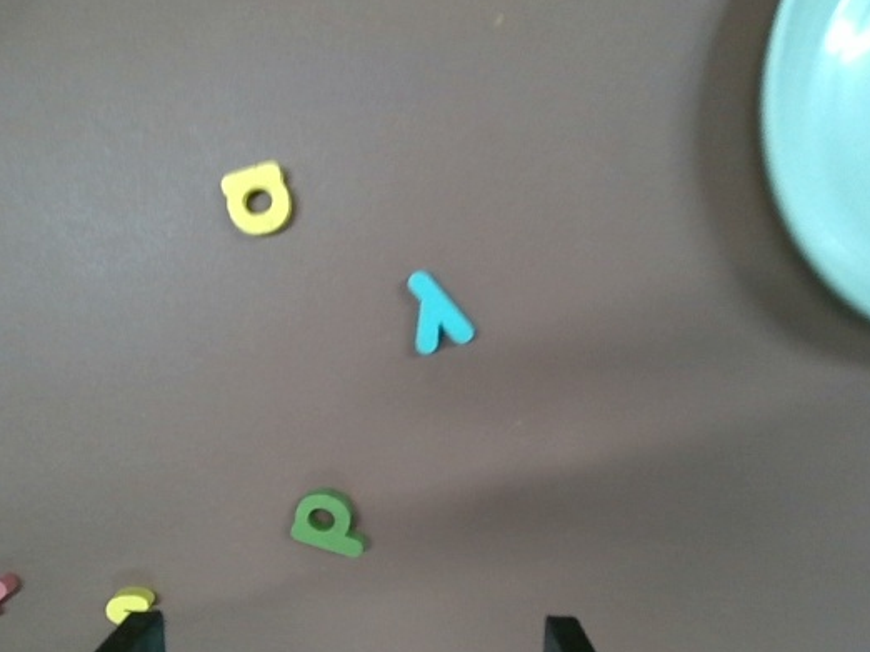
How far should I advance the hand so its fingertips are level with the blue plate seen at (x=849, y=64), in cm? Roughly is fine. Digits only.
10
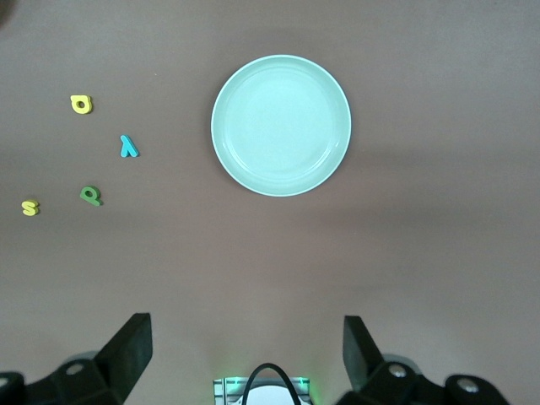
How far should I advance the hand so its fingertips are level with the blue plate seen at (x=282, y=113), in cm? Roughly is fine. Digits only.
33
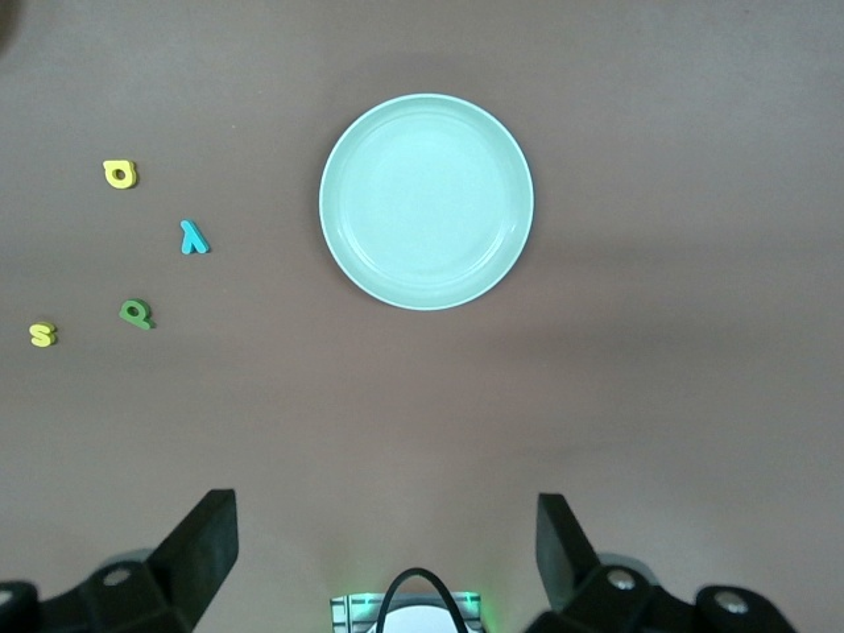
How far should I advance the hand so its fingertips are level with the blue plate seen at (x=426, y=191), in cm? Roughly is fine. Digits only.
34
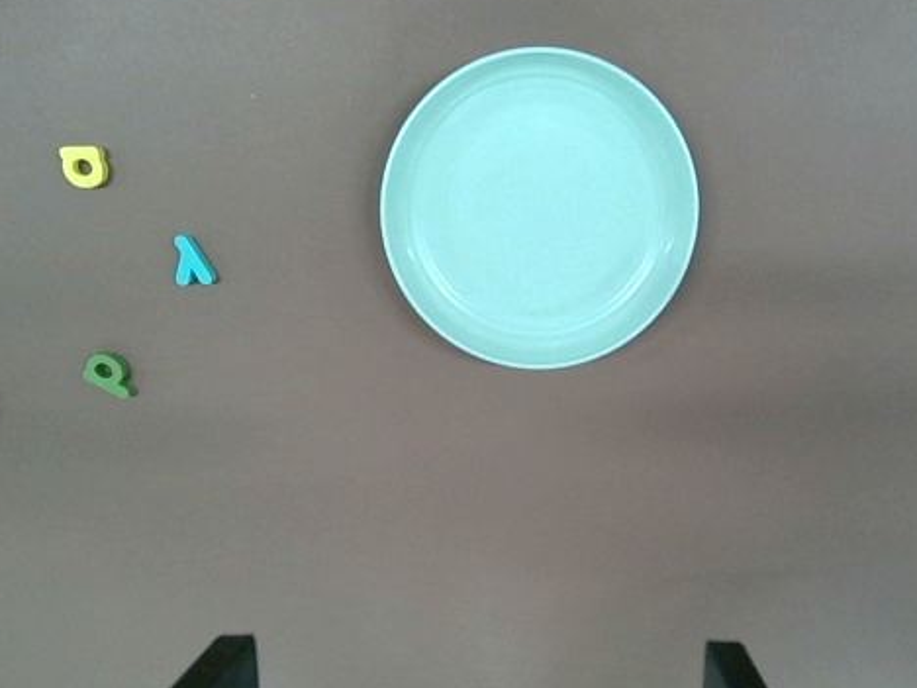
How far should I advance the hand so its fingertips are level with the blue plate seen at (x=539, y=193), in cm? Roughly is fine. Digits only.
34
